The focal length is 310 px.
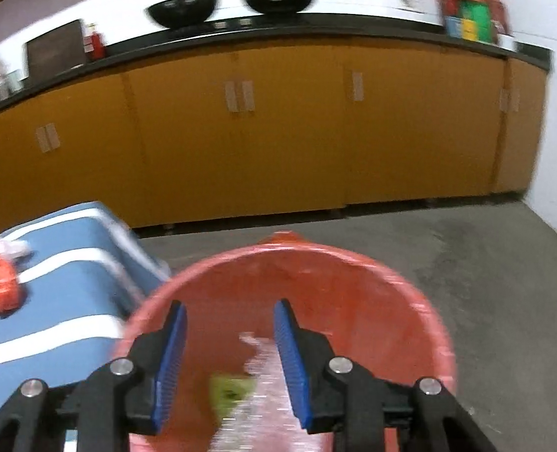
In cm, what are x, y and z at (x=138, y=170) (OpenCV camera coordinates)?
(-51.9, -21.4, 105.2)

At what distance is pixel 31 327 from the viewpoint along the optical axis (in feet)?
0.749

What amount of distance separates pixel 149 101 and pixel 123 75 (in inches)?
5.31

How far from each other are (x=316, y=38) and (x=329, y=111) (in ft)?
0.863

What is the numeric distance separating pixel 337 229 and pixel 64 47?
165.2 cm

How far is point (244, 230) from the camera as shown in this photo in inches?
49.19

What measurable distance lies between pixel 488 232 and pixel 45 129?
1901 millimetres

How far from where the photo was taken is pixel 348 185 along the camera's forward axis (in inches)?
46.72

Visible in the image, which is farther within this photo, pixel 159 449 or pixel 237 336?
pixel 237 336

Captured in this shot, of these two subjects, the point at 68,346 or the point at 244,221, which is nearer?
the point at 68,346

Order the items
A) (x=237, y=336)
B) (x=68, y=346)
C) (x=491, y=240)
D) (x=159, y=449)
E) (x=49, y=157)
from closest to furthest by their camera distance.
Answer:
(x=159, y=449), (x=68, y=346), (x=237, y=336), (x=49, y=157), (x=491, y=240)

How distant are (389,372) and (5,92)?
1973 mm

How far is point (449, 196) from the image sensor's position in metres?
1.257

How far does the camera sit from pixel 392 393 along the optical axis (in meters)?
0.073

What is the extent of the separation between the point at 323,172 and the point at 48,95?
3.616 feet

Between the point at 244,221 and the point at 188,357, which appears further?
the point at 244,221

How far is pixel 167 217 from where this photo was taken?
46.66 inches

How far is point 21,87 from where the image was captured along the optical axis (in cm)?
111.6

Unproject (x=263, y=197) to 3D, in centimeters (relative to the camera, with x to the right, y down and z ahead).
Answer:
(-5.8, -11.1, 118.0)

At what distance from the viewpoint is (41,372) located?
0.186 meters

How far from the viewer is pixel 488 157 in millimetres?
1151

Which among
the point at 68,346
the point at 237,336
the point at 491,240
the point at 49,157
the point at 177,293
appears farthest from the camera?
the point at 491,240

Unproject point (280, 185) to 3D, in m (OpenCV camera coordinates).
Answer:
(0.008, -0.152, 1.160)
